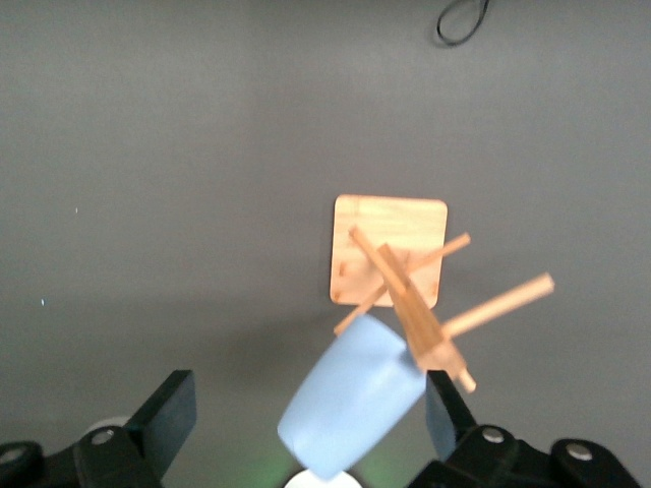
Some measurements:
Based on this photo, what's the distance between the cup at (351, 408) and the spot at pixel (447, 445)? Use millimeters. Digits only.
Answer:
158
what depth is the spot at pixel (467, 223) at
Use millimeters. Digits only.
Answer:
574
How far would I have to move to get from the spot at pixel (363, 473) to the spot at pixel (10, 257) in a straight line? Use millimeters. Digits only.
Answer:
658
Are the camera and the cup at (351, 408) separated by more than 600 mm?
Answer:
no
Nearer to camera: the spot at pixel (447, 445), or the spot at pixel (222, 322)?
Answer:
spot at pixel (447, 445)
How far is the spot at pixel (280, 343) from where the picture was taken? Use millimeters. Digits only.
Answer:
615
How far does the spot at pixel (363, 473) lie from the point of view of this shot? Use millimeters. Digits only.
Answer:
657
